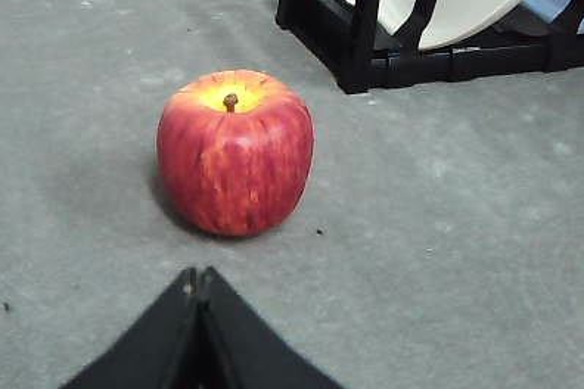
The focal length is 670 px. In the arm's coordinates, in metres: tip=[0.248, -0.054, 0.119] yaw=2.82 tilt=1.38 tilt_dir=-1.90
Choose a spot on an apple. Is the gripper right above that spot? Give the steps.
Apple: at (236, 151)
Where the gripper would land: below the picture
Gap right in the picture ≈ 0.018 m
Gap up in the picture ≈ 0.138 m
Picture right, in the arm's axes = (cos(yaw), sin(yaw)) = (cos(2.82), sin(2.82)) = (-0.949, 0.316)
Picture up, in the arm's axes = (-sin(yaw), cos(yaw)) = (-0.316, -0.949)
Move = gap right × picture right + gap up × picture up = 0.018 × (-0.949, 0.316) + 0.138 × (-0.316, -0.949) = (-0.061, -0.125) m
Target = tip + move = (0.248, -0.054) + (-0.061, -0.125) = (0.187, -0.179) m
Distance to move = √((-0.061)² + (-0.125)²) = 0.139 m
Lined up (within 0.02 m)? 0.139 ≥ 0.02, so no
